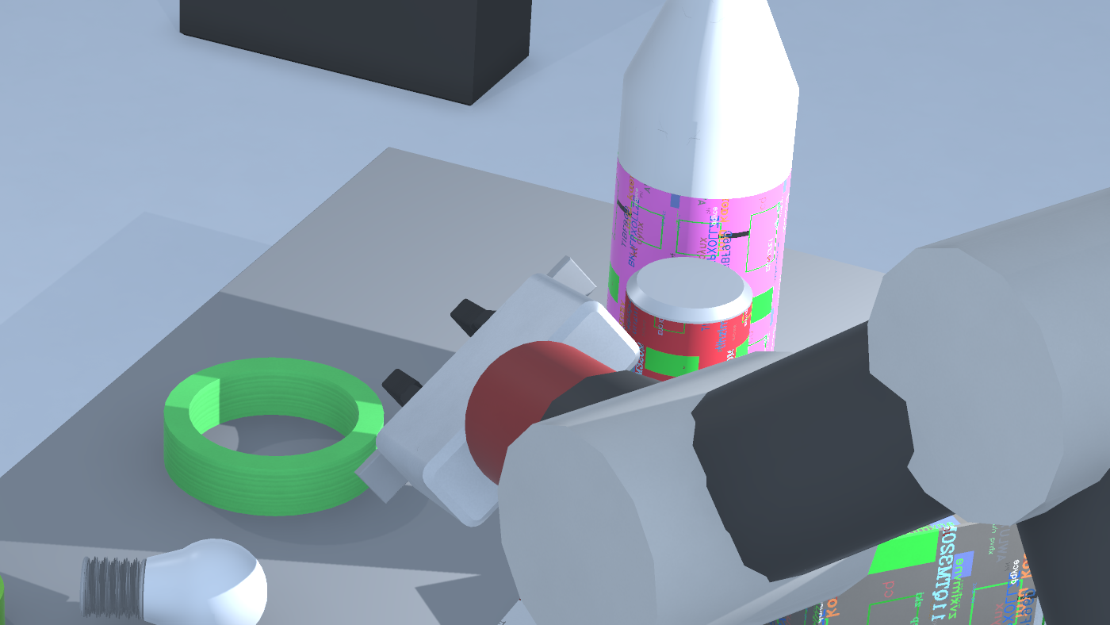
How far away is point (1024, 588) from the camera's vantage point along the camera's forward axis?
146.6 cm

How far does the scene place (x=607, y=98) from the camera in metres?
3.753

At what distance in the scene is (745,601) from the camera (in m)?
1.236

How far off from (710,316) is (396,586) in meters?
0.182

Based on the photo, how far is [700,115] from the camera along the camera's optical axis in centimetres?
148.4

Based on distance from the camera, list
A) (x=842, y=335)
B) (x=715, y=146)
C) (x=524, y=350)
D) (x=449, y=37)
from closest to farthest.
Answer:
(x=842, y=335), (x=524, y=350), (x=715, y=146), (x=449, y=37)

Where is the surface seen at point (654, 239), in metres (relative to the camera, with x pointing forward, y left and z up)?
(1.518, -0.043, 0.031)

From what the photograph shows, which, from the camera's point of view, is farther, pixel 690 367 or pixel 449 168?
pixel 449 168

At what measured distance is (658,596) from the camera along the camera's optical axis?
1.205 m

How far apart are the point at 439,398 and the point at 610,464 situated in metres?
0.229

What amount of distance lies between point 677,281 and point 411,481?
0.140m

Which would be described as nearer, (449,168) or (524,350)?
(524,350)

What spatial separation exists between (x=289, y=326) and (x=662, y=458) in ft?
1.656

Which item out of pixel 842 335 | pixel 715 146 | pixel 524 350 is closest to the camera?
pixel 842 335

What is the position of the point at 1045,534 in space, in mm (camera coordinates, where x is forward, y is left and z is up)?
(1149, -160, -73)

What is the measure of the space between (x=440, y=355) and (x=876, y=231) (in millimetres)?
1882

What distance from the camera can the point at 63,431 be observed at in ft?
5.235

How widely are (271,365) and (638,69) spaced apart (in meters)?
0.235

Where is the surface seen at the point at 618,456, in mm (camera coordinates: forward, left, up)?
(1211, -22, -49)

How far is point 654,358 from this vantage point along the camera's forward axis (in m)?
1.460

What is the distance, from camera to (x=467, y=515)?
1399 mm

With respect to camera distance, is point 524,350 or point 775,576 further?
point 524,350

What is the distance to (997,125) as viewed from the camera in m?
3.749
